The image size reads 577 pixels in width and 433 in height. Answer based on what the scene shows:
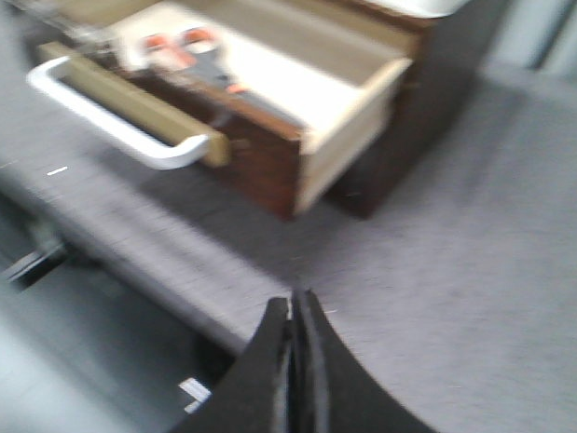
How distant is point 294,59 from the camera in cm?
46.4

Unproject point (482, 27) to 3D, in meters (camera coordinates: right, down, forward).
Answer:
(0.189, -0.185, 0.448)

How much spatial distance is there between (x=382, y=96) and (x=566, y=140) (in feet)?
1.271

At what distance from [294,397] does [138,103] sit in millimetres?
299

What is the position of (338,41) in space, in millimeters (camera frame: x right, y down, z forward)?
(53, -186, 484)

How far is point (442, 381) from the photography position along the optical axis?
0.371m

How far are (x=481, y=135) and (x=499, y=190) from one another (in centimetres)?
10.5

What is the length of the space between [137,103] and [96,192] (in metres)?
0.180

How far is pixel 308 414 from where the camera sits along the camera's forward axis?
7.7 cm

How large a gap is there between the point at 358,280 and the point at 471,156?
25.0cm

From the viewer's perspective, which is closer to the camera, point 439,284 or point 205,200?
point 439,284

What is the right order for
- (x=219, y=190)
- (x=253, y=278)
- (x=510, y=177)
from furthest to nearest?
1. (x=510, y=177)
2. (x=219, y=190)
3. (x=253, y=278)

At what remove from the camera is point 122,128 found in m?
0.328

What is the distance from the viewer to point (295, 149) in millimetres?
280

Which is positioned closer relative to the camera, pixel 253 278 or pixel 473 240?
pixel 253 278

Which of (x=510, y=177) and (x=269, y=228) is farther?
(x=510, y=177)

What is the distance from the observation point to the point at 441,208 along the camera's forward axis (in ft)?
1.652

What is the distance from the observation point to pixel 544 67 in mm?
717

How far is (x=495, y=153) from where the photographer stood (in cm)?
57.7

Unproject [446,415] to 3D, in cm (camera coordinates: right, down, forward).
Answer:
(11.9, 15.0, 35.3)

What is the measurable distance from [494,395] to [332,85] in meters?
0.299

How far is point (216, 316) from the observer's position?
40.5 cm

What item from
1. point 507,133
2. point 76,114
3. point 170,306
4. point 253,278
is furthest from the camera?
point 507,133
